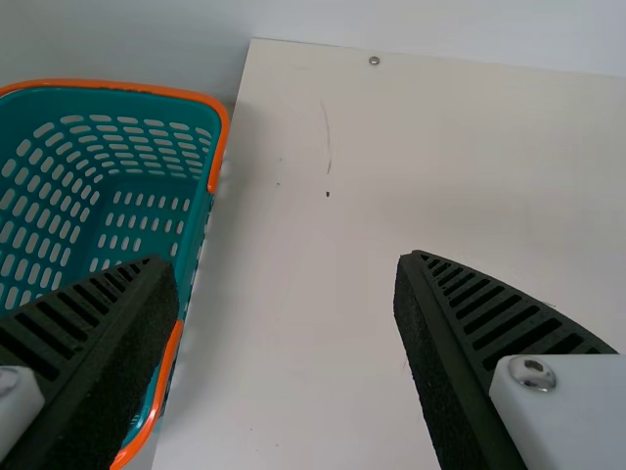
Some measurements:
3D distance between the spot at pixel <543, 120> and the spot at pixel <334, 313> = 355 mm
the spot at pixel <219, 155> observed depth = 348 mm
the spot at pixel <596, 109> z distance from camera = 478 mm
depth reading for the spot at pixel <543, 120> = 469 mm
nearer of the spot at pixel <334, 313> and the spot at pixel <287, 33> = the spot at pixel <334, 313>
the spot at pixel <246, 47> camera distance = 513 mm
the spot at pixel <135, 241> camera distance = 505 mm
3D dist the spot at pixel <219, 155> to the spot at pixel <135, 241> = 233 mm
